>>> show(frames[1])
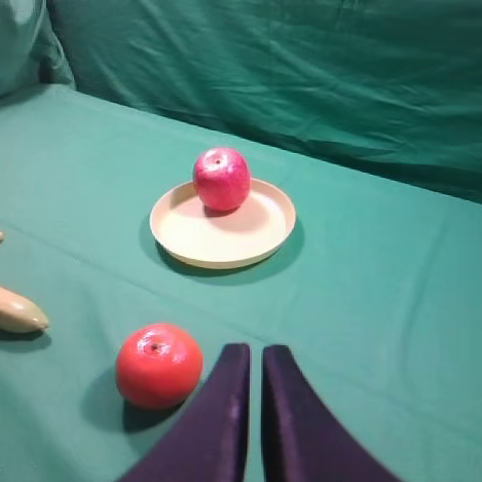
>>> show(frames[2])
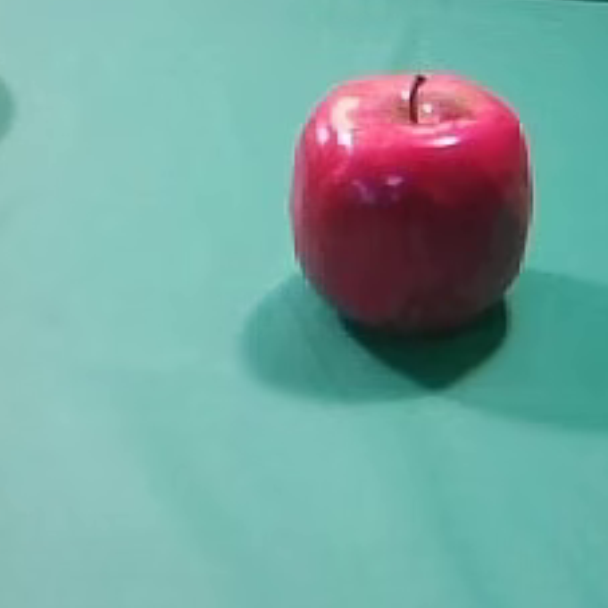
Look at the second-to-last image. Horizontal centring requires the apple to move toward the right.
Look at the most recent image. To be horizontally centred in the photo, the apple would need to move left.
